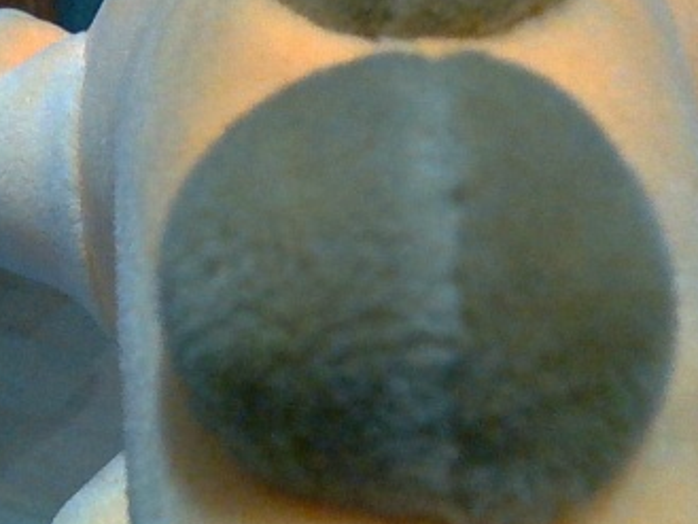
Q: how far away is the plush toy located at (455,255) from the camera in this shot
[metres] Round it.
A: 0.07m
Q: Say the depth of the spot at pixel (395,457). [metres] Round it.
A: 0.07m
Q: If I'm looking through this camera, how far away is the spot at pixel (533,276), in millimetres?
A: 72mm
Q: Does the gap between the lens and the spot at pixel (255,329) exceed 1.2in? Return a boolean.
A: true
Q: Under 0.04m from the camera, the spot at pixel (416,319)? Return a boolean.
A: false
